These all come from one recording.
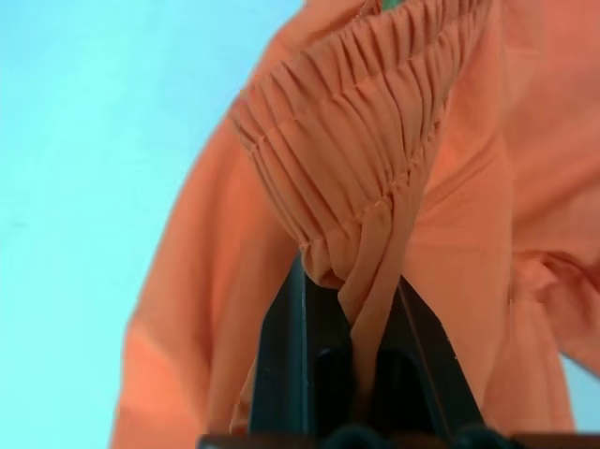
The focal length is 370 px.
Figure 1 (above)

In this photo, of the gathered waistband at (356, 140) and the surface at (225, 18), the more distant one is the surface at (225, 18).
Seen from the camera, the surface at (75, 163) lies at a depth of 20.6 cm.
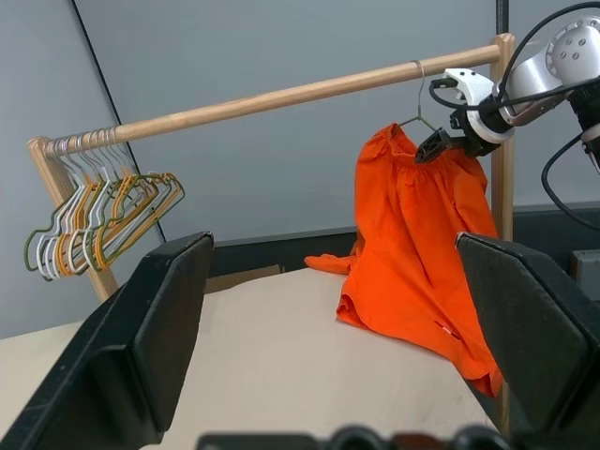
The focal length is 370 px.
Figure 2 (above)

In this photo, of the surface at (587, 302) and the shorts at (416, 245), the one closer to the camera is the surface at (587, 302).
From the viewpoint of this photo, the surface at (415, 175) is 56.7 cm away.
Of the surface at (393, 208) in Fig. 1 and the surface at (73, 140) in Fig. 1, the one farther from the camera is the surface at (73, 140) in Fig. 1.
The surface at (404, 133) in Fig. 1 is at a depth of 6.4 cm.
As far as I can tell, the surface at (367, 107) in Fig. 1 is 6.2 cm from the camera.
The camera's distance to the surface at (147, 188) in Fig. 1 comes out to 19.1 cm.
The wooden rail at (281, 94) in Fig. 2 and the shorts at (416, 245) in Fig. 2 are 31.1 cm apart.
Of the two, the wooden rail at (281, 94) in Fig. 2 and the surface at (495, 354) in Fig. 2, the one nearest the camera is the surface at (495, 354) in Fig. 2.
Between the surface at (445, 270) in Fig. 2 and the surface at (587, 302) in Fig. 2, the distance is 47.9 cm.
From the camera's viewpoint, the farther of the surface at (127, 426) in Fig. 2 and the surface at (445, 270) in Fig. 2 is the surface at (445, 270) in Fig. 2.
